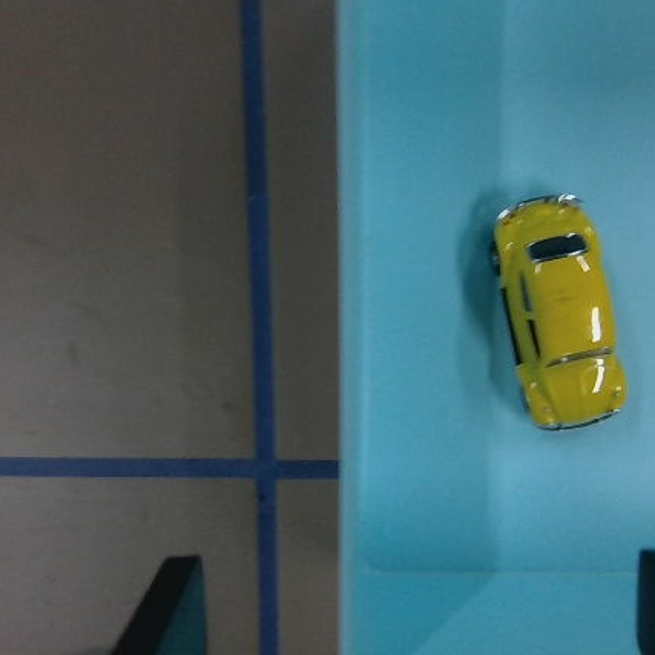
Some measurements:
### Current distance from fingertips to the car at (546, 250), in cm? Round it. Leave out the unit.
19

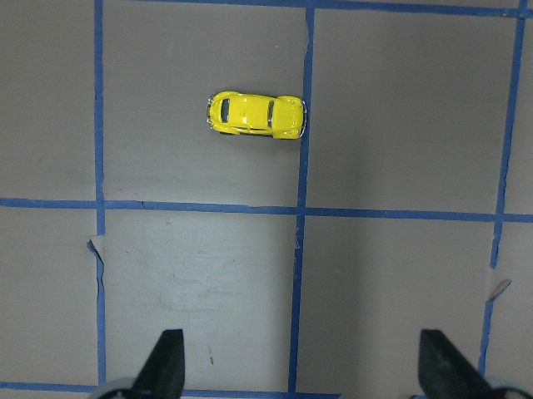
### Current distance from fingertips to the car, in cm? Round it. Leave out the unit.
30

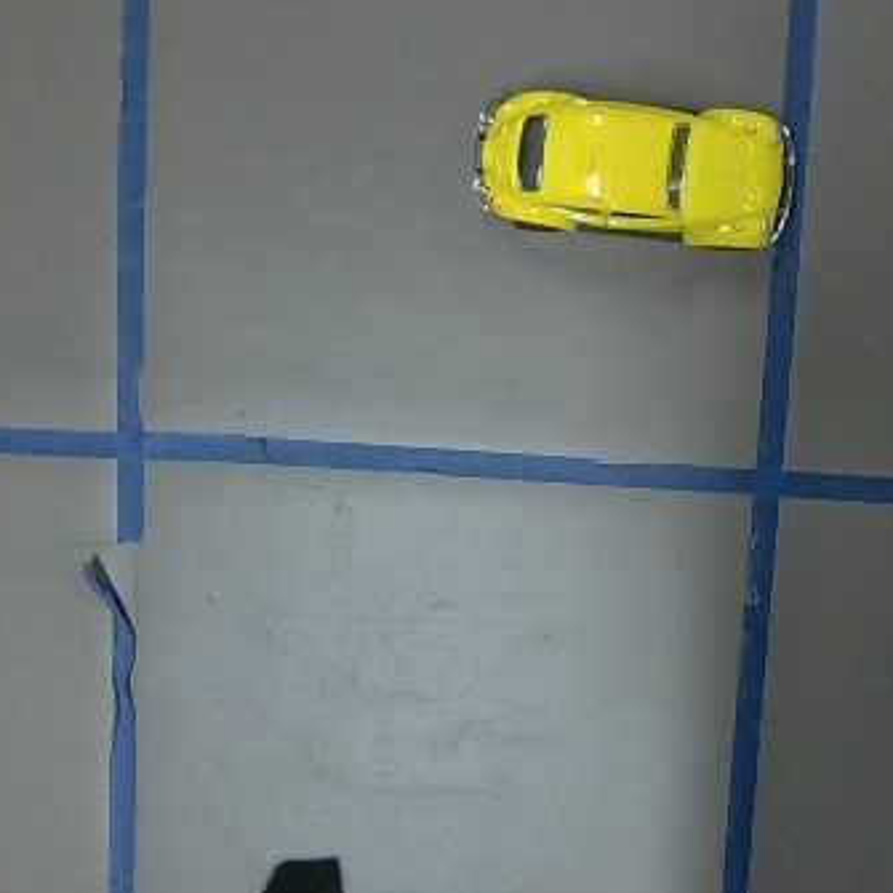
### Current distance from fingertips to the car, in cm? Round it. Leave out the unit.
30

